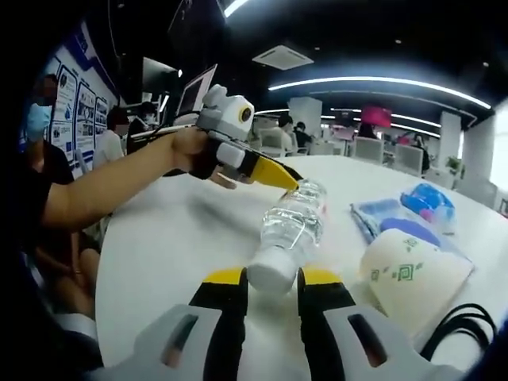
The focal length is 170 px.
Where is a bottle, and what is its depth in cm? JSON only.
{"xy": [291, 230], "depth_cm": 12.7}
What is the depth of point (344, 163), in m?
0.775
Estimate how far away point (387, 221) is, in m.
0.205
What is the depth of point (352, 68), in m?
2.601
